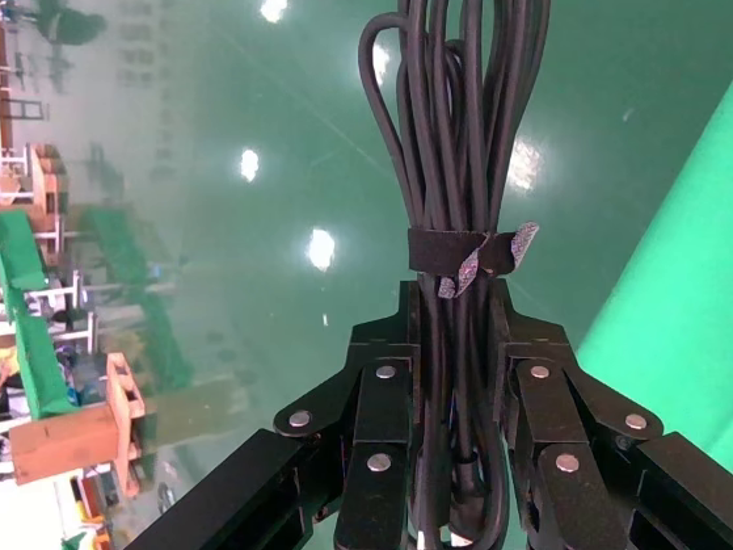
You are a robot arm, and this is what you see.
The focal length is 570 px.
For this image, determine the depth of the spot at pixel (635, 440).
9.8 cm
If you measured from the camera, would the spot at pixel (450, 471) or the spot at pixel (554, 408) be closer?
The spot at pixel (554, 408)
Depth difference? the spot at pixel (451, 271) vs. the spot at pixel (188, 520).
5.4 cm
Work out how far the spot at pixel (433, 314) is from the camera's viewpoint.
14.7 cm
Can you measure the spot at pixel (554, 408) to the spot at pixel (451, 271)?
4.6 cm
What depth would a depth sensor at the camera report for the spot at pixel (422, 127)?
13.8 cm
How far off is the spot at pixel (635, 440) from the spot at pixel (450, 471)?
6.1 cm
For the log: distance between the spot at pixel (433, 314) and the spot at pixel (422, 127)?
4.7 cm
